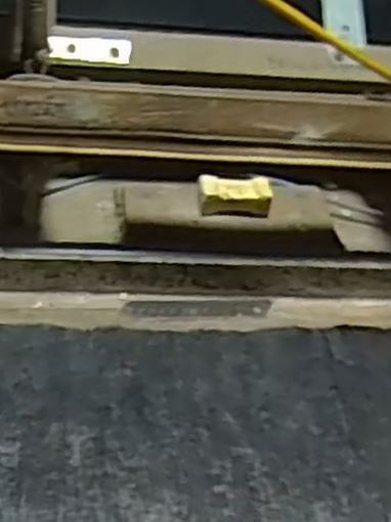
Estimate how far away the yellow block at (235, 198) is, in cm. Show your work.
Edges: (198, 195), (273, 197)
Physical span ≈ 5.1 cm
Span in pixels = √((273 − 198)² + (197 − 195)²) = 75 px
Focal length ≈ 810 px
Distance = focal length × physical span / span in pixels = 810 × 5.1 / 75 = 55.1 cm
